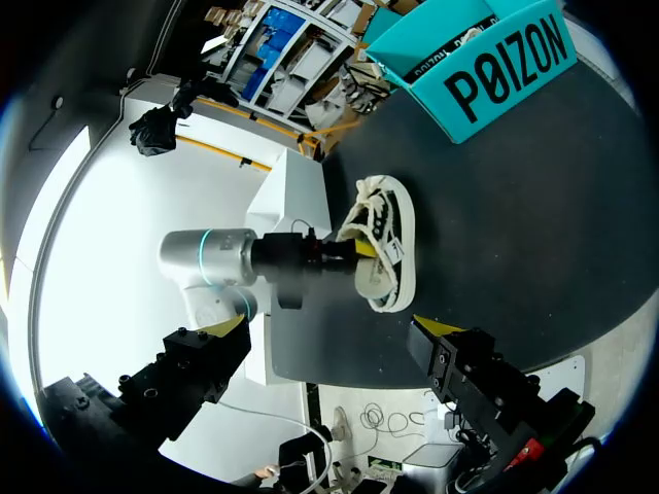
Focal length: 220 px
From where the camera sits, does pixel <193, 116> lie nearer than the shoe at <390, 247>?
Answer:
no
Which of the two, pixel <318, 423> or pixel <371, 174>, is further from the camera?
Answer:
pixel <318, 423>
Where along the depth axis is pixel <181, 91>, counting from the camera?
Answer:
1237 millimeters
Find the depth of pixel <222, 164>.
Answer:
1889 millimeters
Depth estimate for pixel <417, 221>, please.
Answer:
366 millimeters
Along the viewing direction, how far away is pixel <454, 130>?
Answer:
286 millimeters
